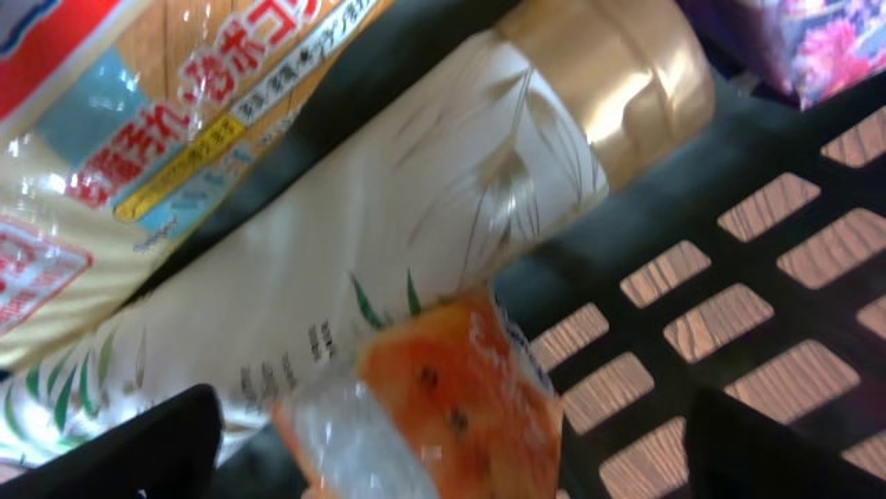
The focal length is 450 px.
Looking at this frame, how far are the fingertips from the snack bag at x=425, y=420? 2.3 cm
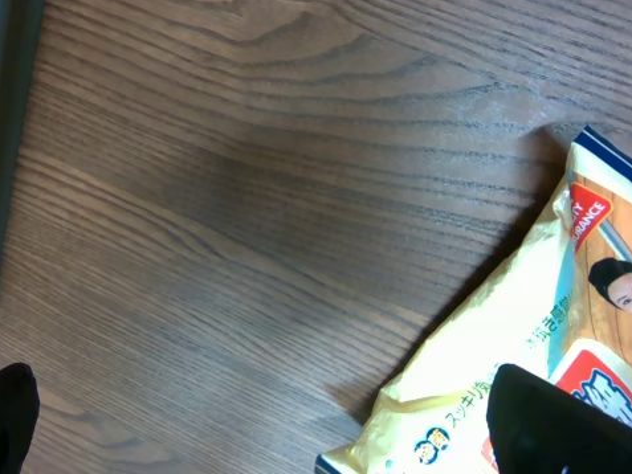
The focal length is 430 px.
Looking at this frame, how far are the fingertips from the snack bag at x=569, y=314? 16.2 cm
